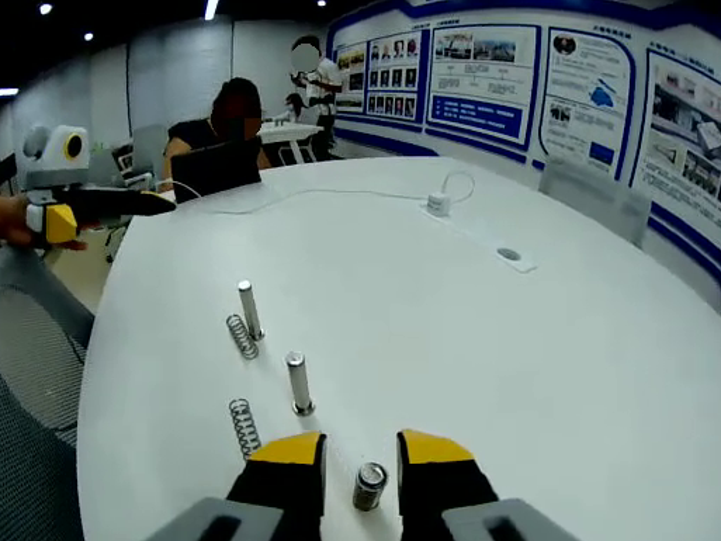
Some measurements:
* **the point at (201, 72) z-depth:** 319.2 cm
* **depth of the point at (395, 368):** 24.2 cm
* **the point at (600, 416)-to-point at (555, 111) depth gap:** 135.0 cm
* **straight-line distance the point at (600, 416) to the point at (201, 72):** 503.8 cm
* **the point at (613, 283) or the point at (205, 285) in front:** the point at (205, 285)
